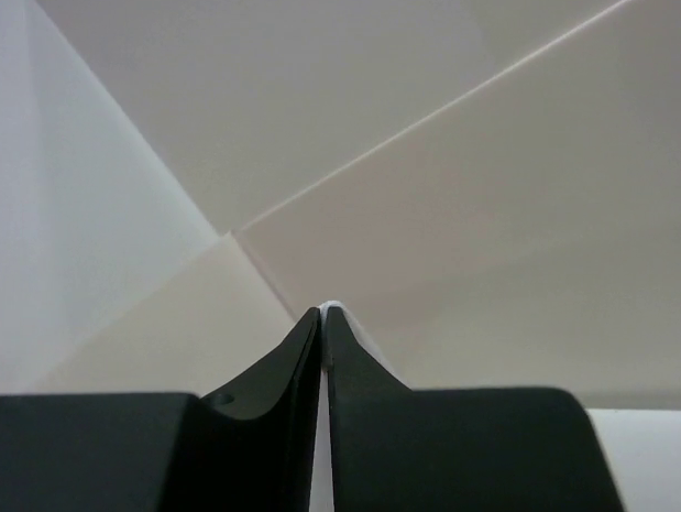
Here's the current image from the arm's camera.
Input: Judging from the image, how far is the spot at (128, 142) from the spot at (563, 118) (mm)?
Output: 802
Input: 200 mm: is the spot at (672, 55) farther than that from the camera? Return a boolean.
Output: true
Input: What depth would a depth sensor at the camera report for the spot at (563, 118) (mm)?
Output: 498
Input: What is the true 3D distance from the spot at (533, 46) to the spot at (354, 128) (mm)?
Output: 265
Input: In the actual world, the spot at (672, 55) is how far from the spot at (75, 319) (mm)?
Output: 900
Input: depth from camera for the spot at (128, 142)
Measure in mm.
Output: 888
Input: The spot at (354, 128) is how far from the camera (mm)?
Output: 656
